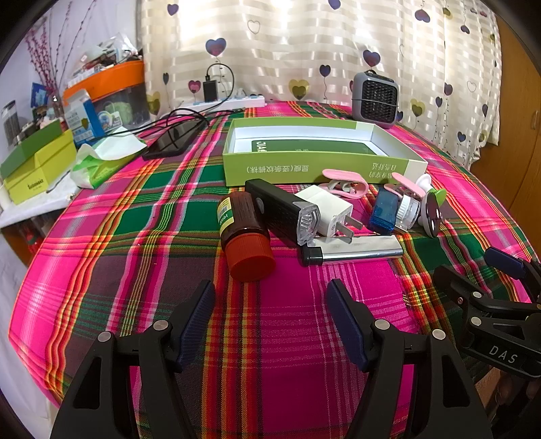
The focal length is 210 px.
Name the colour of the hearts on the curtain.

Dark purple and yellowish green

Assess if the white plug adapter at <330, 213> is at a larger distance from the camera than the point at <174, 138>.

No.

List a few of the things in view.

Brown bottle, green-sided box, small grey speaker-like device, curtain, striped cloth

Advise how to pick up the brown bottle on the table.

Grip it gently around its sides and lift it clear of the small items beside it.

Report the depth value at pixel <295, 364>.

0.089 m.

